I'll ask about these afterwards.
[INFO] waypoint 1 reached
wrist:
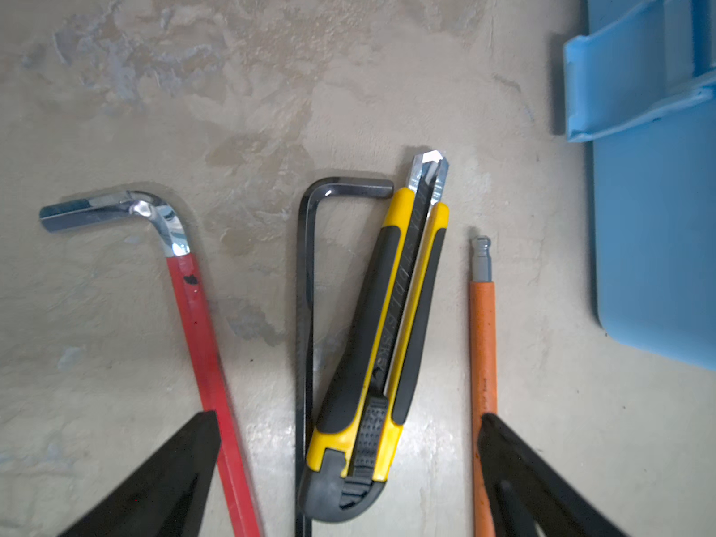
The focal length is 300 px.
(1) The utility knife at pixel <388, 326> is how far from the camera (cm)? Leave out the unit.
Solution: 13.7
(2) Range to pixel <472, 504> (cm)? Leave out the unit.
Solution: 16.5
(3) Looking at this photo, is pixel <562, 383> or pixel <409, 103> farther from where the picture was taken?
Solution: pixel <562, 383>
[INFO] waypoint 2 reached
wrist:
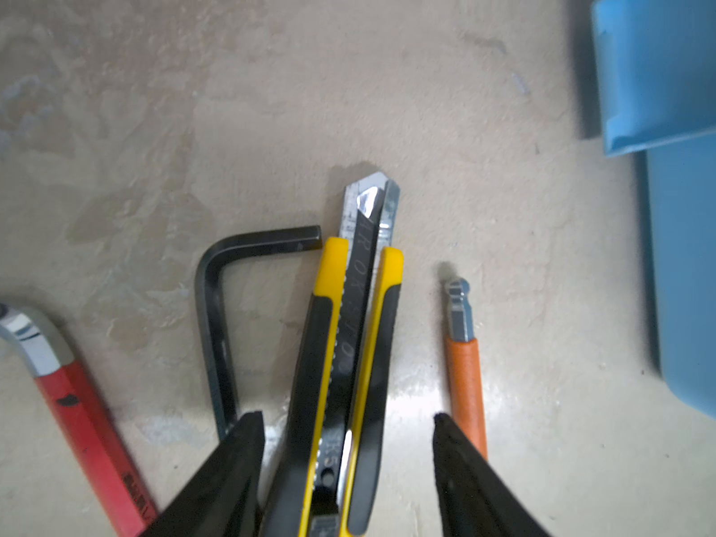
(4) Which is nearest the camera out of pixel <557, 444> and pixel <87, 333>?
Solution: pixel <87, 333>
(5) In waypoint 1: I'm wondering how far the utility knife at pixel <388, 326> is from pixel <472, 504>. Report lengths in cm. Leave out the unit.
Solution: 10.7
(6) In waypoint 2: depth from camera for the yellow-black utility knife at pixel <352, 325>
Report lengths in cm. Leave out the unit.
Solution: 10.4
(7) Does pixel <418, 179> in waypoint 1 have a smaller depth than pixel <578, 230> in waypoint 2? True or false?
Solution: false
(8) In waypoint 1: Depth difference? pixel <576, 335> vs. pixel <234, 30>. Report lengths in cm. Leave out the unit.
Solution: 4.3
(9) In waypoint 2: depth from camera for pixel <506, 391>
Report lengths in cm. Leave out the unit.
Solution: 12.9
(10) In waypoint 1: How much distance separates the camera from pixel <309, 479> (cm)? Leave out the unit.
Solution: 13.0
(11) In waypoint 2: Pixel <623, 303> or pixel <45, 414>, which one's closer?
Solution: pixel <45, 414>
